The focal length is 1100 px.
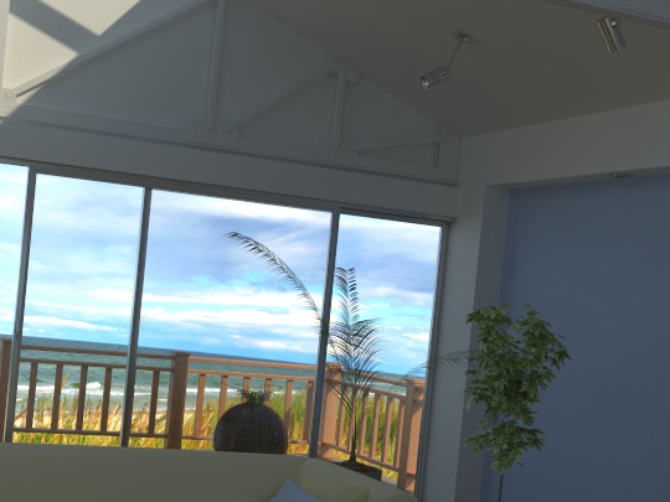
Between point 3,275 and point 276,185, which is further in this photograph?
point 3,275

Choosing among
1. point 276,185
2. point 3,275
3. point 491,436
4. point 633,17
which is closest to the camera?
point 633,17

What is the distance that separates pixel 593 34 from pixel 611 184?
121cm

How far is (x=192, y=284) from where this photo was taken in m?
6.90

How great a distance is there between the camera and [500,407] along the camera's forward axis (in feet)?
17.4

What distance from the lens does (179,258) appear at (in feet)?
22.5

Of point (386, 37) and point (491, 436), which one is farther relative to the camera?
point (386, 37)

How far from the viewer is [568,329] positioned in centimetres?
678

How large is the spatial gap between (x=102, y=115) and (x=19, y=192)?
6504mm

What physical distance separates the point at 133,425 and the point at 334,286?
165 cm

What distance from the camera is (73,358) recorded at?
21.5ft

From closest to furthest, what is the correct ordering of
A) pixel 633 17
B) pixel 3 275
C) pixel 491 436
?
1. pixel 633 17
2. pixel 491 436
3. pixel 3 275

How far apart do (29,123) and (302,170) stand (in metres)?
1.75

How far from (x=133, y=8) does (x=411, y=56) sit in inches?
67.9

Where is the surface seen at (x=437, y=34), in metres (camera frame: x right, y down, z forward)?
(0.57, -1.22, 6.39)

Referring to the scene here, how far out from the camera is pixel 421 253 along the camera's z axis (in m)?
7.69

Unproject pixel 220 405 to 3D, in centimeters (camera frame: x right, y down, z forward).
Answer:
(-73, 99, 698)

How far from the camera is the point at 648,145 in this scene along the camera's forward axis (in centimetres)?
606

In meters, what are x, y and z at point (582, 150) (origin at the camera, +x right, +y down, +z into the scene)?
(1.43, -0.58, 6.55)

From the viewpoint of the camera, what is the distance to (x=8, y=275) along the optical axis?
1272 cm

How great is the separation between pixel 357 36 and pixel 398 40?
0.32 meters

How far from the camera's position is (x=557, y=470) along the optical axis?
6707 mm
